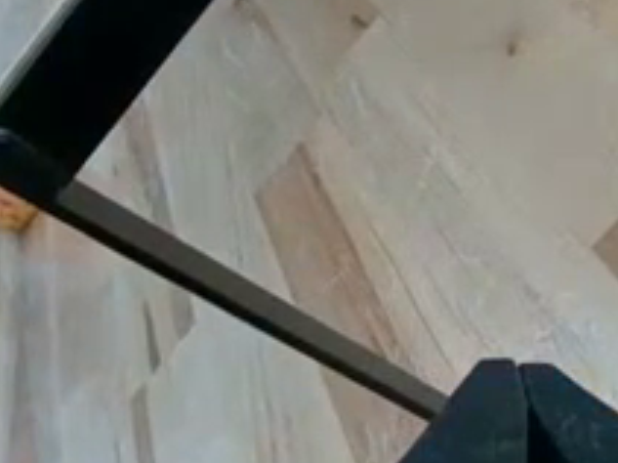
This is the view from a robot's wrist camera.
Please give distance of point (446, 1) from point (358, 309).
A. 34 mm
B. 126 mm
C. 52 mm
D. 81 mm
B
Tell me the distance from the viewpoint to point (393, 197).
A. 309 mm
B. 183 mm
A
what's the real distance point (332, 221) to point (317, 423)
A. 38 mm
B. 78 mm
B
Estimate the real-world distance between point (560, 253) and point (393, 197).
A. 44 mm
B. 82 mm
B
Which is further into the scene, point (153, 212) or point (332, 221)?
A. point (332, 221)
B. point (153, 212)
B
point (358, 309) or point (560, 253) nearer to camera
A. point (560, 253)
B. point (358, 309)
A
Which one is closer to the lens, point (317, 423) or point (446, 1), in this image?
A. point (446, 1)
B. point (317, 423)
B
